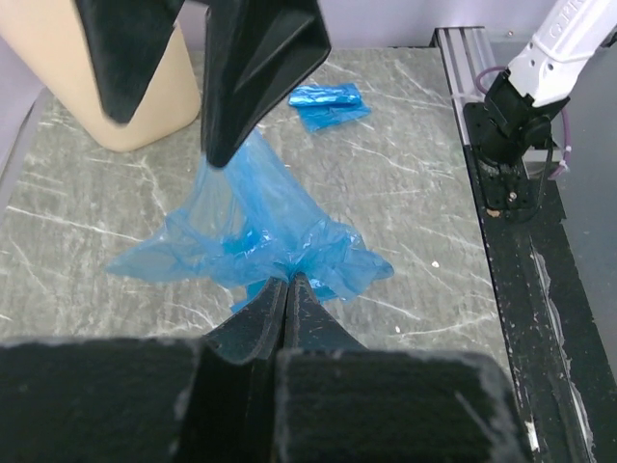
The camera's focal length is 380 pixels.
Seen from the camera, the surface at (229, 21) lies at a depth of 13 centimetres.
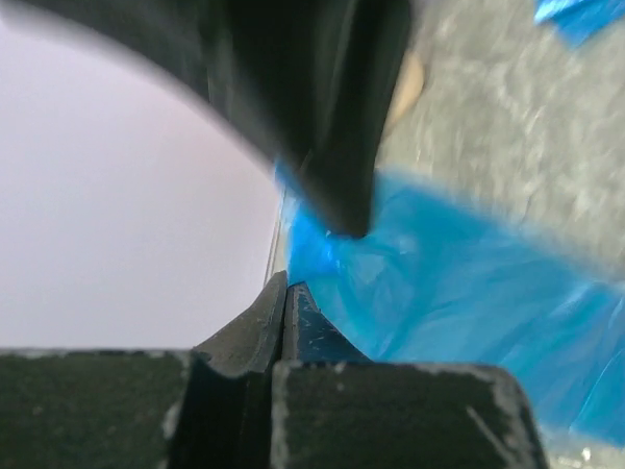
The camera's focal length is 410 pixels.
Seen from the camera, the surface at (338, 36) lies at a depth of 11 centimetres.
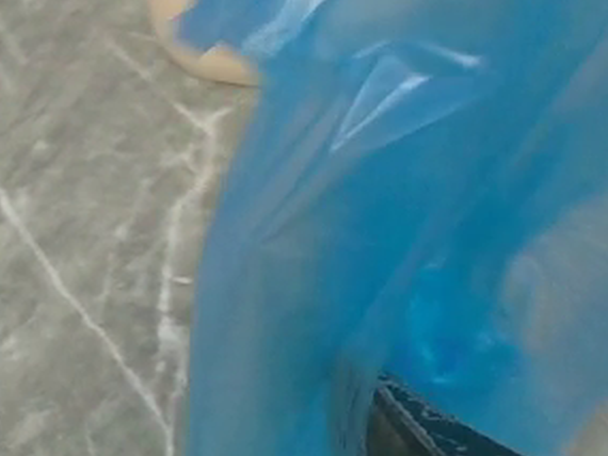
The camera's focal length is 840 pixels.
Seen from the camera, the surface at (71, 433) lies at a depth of 36 centimetres.
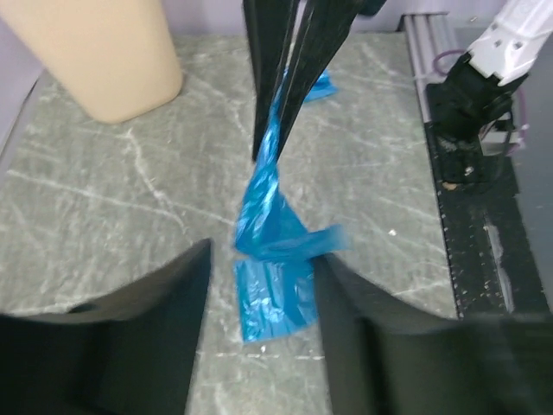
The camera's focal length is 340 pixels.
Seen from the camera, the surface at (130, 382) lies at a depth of 7 centimetres.
